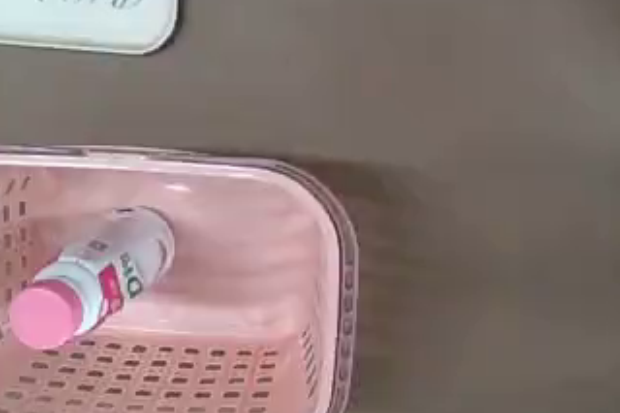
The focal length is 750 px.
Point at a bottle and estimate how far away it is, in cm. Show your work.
Location: (92, 280)
Opposite edges: (68, 247), (116, 310)
Apparent size = sqrt((116 - 68)^2 + (310 - 247)^2) = 79 px
True size: about 5.1 cm
Distance = focal length * true size / apparent size = 750 * 5.1 / 79 = 48.4 cm
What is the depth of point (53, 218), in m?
0.630
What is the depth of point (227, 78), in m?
0.616
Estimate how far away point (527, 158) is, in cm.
62.3
